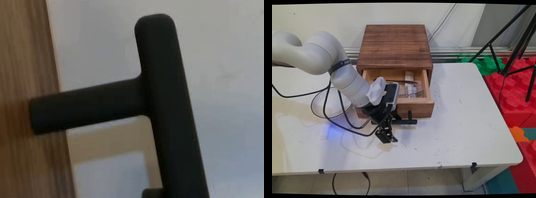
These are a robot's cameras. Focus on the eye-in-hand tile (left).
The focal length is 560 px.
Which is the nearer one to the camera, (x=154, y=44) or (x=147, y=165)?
(x=154, y=44)

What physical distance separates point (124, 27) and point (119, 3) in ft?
0.04

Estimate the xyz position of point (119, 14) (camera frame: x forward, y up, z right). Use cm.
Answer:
(27.8, 4.1, -0.6)

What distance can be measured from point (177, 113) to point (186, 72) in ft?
0.32

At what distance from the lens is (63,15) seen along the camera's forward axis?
28.2 cm

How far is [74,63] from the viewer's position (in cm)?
27.5

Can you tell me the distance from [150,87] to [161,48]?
1.3 centimetres

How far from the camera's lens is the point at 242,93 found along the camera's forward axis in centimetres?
26.0

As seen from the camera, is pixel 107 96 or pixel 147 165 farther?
pixel 147 165

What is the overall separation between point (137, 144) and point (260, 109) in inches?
2.34

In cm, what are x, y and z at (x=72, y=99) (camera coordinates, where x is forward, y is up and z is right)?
(18.9, 0.0, -2.0)

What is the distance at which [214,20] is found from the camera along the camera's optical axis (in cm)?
27.1

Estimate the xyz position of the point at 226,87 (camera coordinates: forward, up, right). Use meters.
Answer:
(0.262, 0.006, 0.045)

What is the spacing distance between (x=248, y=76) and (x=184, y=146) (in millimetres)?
104

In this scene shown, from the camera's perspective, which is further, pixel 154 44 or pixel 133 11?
pixel 133 11

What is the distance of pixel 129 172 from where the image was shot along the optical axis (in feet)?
0.85

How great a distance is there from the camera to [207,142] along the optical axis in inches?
10.13

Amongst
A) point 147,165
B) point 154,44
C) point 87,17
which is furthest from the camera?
point 87,17

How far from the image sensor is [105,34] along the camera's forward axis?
0.28 metres

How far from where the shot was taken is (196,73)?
266mm

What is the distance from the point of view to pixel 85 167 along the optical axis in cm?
26.3

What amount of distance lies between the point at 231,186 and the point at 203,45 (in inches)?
2.70

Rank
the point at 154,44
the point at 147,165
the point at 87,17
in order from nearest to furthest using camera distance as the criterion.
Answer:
the point at 154,44 → the point at 147,165 → the point at 87,17
